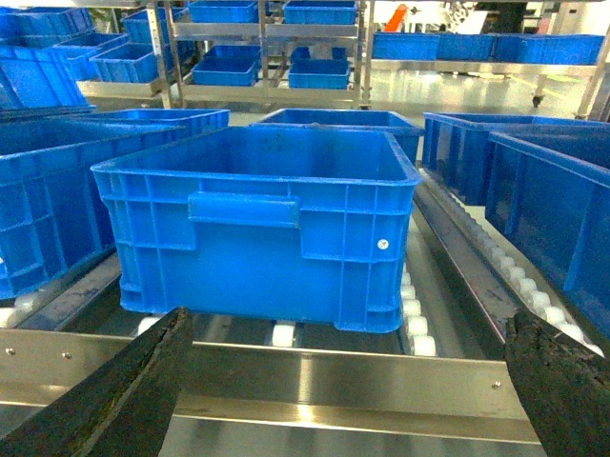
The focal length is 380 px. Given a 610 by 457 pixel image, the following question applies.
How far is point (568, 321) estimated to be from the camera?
43.8 cm

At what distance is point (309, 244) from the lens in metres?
0.369

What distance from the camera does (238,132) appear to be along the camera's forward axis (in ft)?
2.488

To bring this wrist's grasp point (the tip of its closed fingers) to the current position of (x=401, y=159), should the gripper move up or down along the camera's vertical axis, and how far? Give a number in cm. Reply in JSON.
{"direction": "up", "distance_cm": 11.4}

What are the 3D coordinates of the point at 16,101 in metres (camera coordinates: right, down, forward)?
(-0.745, -0.346, 0.963)

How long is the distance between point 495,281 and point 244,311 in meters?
0.314

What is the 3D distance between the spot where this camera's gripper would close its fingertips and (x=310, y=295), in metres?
0.298

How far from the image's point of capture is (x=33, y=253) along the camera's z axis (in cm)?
46.2

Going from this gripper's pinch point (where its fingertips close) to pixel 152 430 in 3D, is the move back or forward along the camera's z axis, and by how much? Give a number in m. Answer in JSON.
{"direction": "back", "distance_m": 0.020}

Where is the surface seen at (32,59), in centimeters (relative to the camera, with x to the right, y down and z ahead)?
(-75.9, -48.8, 103.9)

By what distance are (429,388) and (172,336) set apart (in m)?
0.326

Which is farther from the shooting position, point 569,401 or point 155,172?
point 155,172

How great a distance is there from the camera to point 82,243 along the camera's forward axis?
1.733 feet

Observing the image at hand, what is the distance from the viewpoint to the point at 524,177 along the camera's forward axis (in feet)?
2.041

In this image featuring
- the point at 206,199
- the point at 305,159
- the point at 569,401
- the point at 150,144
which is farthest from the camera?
the point at 305,159

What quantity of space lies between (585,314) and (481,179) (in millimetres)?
424

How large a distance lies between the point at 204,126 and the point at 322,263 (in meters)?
0.722

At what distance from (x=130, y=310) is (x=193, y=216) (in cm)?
18.1

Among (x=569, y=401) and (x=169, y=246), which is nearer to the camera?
(x=569, y=401)

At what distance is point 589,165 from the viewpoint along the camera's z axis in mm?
449

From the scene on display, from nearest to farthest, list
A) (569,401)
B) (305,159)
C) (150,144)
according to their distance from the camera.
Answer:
(569,401) → (150,144) → (305,159)

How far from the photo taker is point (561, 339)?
0.086 meters

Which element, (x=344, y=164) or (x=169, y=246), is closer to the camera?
(x=169, y=246)

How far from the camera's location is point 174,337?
0.288 feet

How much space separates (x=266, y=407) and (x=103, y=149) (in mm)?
421

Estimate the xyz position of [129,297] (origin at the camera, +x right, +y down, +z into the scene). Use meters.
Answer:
(-0.203, 0.067, 0.425)

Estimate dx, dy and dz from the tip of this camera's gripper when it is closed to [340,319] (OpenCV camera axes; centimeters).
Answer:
(2.2, 6.4, 30.0)
